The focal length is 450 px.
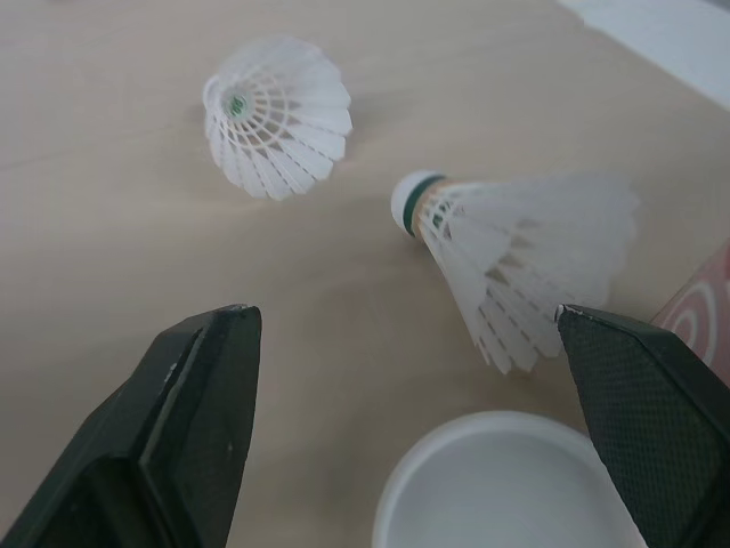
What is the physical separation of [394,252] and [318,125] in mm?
71

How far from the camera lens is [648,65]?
244 millimetres

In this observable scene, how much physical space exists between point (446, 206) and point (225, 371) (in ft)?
0.300

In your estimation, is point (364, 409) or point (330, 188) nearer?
point (364, 409)

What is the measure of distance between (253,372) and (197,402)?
3.0 cm

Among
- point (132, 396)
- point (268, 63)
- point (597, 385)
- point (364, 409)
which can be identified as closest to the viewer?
point (132, 396)

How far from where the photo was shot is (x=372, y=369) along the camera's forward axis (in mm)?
127

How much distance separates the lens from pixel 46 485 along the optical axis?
0.055 m

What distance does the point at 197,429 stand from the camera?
0.062 metres

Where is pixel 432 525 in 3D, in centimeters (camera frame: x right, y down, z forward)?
(1.5, 5.6, 9.9)

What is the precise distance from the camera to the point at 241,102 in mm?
186

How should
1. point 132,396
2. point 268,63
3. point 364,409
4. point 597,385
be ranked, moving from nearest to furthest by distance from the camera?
1. point 132,396
2. point 597,385
3. point 364,409
4. point 268,63

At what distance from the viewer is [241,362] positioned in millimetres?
84

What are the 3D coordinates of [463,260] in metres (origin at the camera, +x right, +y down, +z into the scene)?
(0.029, -0.004, 0.135)

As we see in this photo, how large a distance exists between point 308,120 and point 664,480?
17.1 cm

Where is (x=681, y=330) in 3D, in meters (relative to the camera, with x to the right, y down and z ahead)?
(0.079, 0.014, 0.111)

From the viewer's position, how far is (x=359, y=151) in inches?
7.85

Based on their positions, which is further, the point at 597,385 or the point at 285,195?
the point at 285,195

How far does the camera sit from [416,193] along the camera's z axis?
0.501ft

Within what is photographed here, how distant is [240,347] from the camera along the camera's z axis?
0.276ft

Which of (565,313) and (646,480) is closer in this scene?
(646,480)

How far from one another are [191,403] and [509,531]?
0.253 feet

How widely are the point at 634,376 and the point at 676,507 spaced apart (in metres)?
0.019
